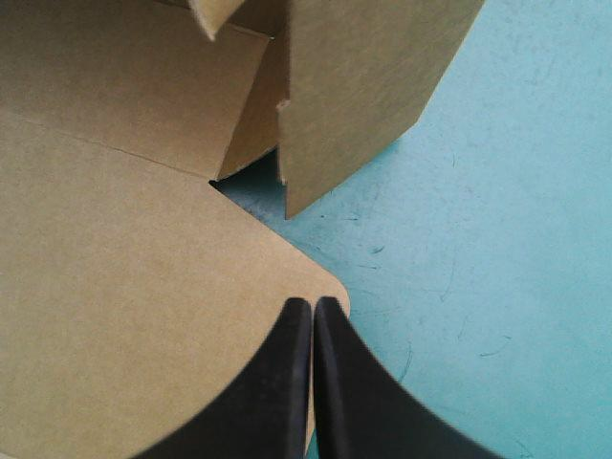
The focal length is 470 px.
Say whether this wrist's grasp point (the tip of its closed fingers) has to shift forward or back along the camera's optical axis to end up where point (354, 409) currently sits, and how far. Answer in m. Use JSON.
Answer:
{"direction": "back", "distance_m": 0.051}

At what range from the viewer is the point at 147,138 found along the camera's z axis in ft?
0.942

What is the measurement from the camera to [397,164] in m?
0.290

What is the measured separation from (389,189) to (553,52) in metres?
0.140

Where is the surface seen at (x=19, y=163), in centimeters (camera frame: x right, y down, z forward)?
(-16.9, -2.5, 28.2)

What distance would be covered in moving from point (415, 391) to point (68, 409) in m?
0.192

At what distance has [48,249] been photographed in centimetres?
27.4

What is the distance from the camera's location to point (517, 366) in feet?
0.893

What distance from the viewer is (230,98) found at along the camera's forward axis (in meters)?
0.293

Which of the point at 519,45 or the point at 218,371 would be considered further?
the point at 519,45

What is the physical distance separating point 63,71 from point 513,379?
0.323 metres

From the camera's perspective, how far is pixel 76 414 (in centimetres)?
26.0

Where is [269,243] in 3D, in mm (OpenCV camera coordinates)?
(-21, 21, 279)

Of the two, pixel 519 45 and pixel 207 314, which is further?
pixel 519 45

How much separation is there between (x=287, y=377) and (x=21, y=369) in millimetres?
244

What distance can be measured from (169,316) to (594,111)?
0.942 ft

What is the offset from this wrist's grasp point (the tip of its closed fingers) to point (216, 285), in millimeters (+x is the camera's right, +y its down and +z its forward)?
(-52, 13, 152)

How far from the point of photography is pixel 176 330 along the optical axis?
0.269 m

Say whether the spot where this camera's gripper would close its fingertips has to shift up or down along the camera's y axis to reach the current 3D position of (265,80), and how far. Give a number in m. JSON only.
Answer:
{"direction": "up", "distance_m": 0.106}

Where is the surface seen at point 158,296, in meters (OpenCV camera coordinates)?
(-0.084, 0.051, 0.272)

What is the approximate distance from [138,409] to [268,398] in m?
0.220

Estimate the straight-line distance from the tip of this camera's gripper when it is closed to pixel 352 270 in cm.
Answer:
15.9

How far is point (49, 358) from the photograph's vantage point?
0.866ft

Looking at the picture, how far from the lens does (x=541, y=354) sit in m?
0.274
